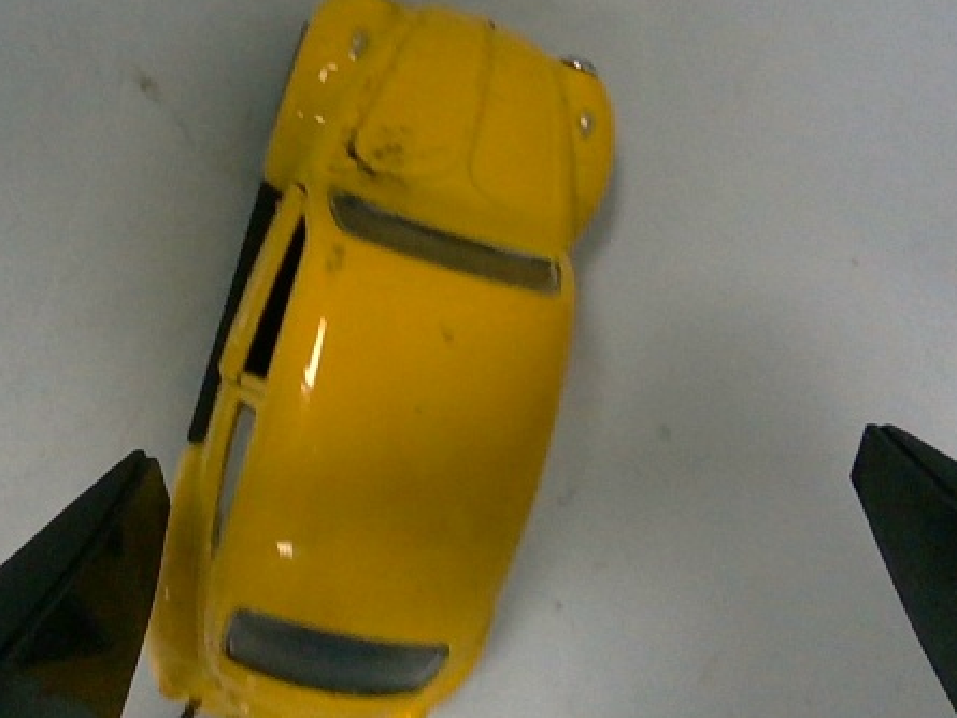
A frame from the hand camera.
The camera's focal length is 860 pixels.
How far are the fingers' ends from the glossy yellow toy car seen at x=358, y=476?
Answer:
1.5 centimeters
